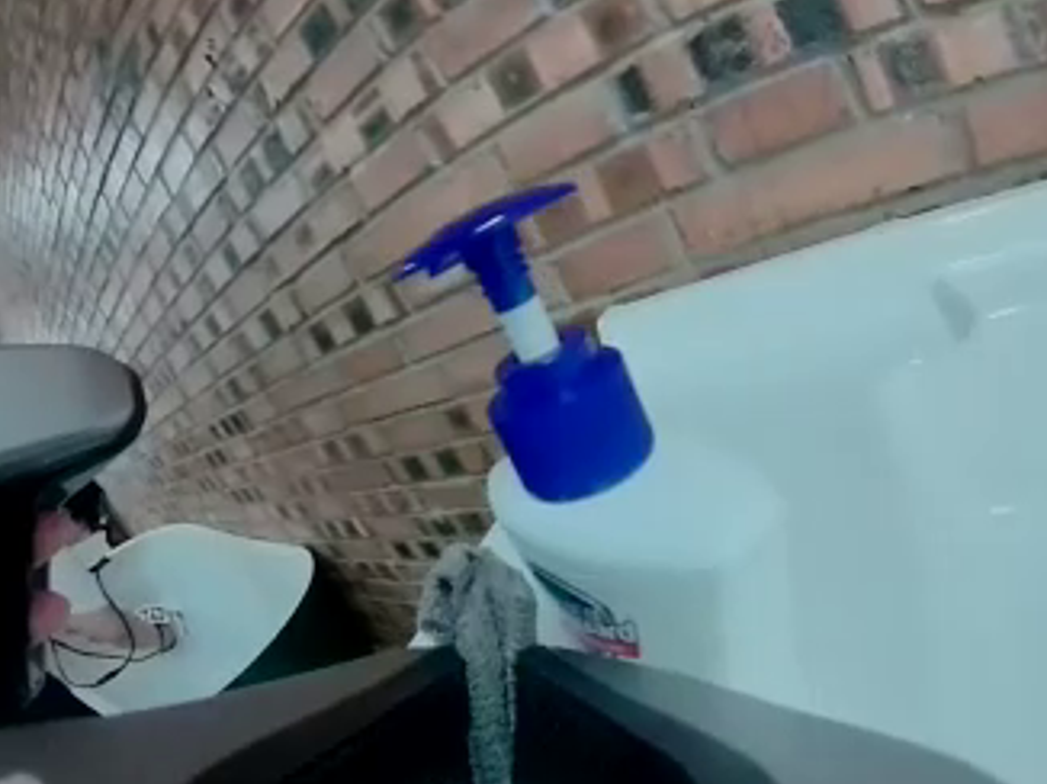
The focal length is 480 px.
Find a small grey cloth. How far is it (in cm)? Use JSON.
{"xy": [476, 596], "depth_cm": 10.8}
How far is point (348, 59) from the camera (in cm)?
42.3
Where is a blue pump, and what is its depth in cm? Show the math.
Location: (566, 419)
Edge pixels: (477, 210), (572, 500)
Apparent span = √((572 - 477)² + (500 - 210)²) = 305 px
Actual span ≈ 5.3 cm
Distance = focal length × actual span / apparent span = 480 × 5.3 / 305 = 8.3 cm
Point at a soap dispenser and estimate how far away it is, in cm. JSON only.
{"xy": [647, 531], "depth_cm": 7.8}
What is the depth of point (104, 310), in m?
1.019
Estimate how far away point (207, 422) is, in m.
1.015
